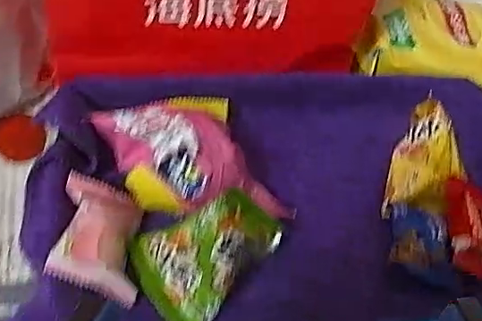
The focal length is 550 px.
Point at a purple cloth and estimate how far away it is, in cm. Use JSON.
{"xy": [321, 137], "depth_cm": 40.4}
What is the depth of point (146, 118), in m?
0.304
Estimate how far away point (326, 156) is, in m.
0.394
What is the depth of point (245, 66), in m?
0.392
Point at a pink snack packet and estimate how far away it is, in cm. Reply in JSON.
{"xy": [181, 157], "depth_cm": 29.8}
